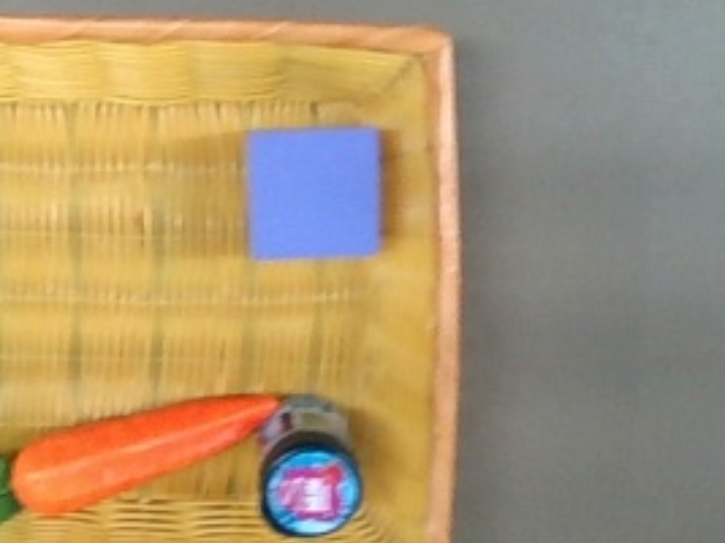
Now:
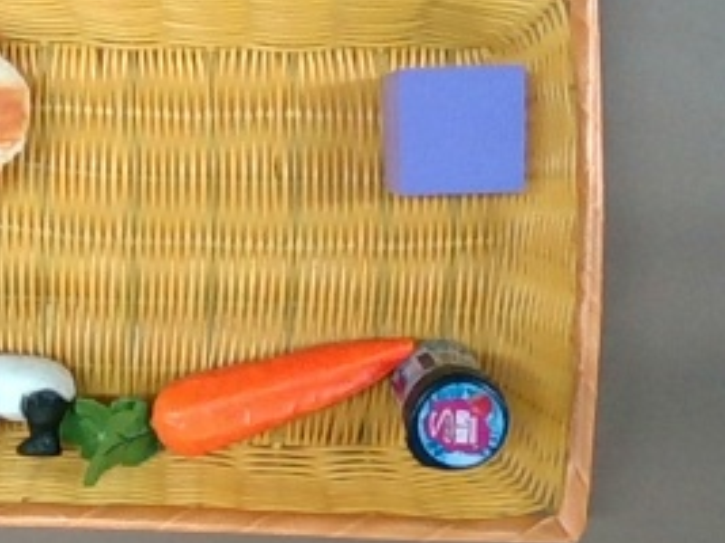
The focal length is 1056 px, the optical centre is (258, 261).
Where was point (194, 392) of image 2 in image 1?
[53, 453]
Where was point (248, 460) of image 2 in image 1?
[114, 516]
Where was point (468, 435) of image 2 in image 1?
[320, 503]
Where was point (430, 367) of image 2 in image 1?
[287, 431]
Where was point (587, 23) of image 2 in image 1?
[441, 85]
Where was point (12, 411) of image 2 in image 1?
out of view
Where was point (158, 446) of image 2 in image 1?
[19, 506]
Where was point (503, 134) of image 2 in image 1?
[357, 198]
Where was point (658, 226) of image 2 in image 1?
[525, 278]
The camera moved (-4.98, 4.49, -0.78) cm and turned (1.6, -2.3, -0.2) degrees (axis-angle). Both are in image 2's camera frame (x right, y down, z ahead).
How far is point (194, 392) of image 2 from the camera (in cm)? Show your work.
Match in image 1: (53, 453)
Lens distortion: small
Corrected for the turn = (53, 453) rotated by (-1.6, 2.3, 0.2) degrees = (95, 482)
Shift in x = 95 - 194 = -99 px
Pixels from centre = 95 - 258 = -163 px
Depth = (focal length * move right - pixels from centre * move ahead) / shift = (1056 * (-4.98) - (-163) * (-0.78)) / (-99) = (-5258.88 - 127.14) / (-99) = -5386.02 / (-99) = 54.4 cm
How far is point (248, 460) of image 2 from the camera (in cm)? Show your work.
Match in image 1: (114, 516)
Lens distortion: small
Corrected for the turn = (114, 516) rotated by (-1.6, 2.3, 0.2) degrees = (155, 546)
Shift in x = 155 - 248 = -93 px
Pixels from centre = 155 - 258 = -103 px
Depth = (focal length * move right - pixels from centre * move ahead) / shift = (1056 * (-4.98) - (-103) * (-0.78)) / (-93) = (-5258.88 - 80.34) / (-93) = -5339.22 / (-93) = 57.4 cm
